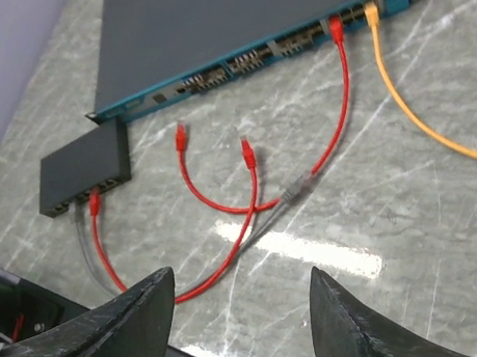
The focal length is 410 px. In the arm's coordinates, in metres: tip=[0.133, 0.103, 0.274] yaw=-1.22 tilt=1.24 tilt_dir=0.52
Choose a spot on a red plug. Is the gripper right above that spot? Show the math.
Red plug: pixel (335, 22)
Spot straight below the gripper: (380, 332)
Offset right in the image ~ -0.011 m
Offset up in the image ~ 0.347 m
Image right, in the arm's axes = (cos(yaw), sin(yaw)) = (cos(-1.22), sin(-1.22)) = (0.344, -0.939)
Image up, in the arm's axes = (-sin(yaw), cos(yaw)) = (0.939, 0.344)
Move = offset right * image right + offset up * image up = -0.011 * (0.344, -0.939) + 0.347 * (0.939, 0.344) = (0.322, 0.130) m
Target = tip + move = (0.133, 0.103) + (0.322, 0.130) = (0.455, 0.233) m
Distance to move = sqrt(0.322**2 + 0.130**2) = 0.347 m
Lined up (within 0.02 m)? 0.347 >= 0.02, so no
